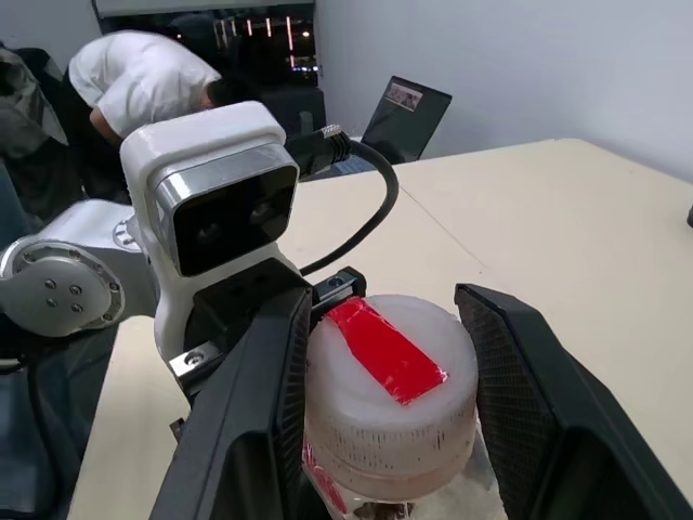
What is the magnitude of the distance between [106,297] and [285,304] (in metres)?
0.164

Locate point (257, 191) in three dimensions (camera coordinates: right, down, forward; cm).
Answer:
(-2.3, -2.0, 12.0)

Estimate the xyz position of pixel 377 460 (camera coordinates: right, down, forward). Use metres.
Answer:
(0.007, 0.037, 0.081)

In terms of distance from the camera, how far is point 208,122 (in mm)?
118

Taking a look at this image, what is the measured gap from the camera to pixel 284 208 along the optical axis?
0.137m

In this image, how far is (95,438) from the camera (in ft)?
0.974

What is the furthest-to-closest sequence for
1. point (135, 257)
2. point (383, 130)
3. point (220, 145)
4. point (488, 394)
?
point (383, 130) → point (135, 257) → point (220, 145) → point (488, 394)

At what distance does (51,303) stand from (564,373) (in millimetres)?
225

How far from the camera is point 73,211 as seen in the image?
224 millimetres

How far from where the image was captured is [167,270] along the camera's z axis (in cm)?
13.4

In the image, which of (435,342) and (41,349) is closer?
(435,342)

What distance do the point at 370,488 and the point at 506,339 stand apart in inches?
1.60

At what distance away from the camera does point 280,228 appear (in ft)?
0.479

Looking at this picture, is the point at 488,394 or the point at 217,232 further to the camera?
the point at 217,232

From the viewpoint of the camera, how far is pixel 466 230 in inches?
20.42

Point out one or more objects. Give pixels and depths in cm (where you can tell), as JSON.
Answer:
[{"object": "person", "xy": [142, 76]}, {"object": "white cap", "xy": [390, 404], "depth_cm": 8.1}]

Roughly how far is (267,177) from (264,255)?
4.3cm

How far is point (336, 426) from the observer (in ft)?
0.275
